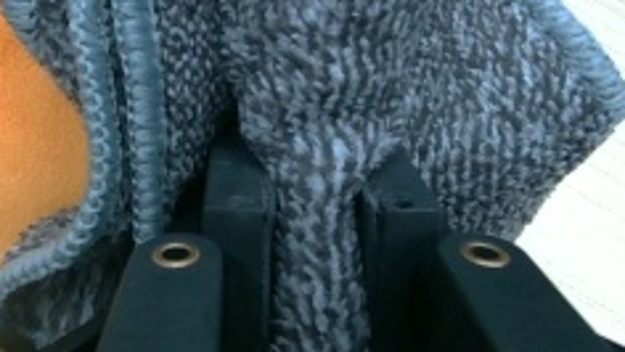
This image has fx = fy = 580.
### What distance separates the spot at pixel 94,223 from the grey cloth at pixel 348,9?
Best guess: 0.047 m.

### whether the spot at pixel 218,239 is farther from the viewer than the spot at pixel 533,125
No.

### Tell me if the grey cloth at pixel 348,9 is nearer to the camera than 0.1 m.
Yes.

